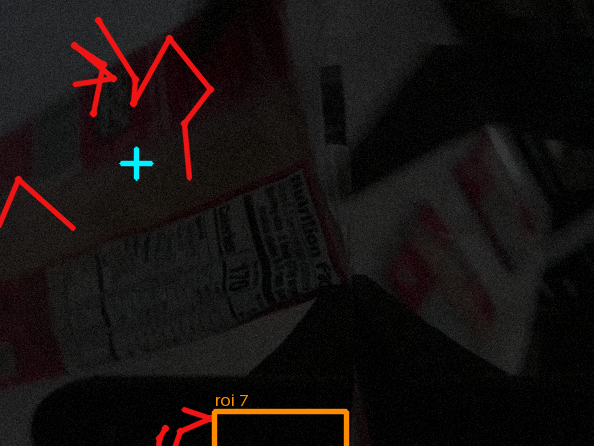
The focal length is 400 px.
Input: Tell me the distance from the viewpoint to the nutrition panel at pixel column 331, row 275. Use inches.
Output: 4.1
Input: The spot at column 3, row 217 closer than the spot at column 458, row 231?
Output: yes
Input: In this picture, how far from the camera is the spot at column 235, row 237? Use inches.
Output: 4.4
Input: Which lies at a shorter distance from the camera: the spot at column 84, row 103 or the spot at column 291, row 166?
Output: spot at column 291, row 166
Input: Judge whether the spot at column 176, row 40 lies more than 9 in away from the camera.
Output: no
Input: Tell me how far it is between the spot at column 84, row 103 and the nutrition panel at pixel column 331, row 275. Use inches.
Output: 4.2
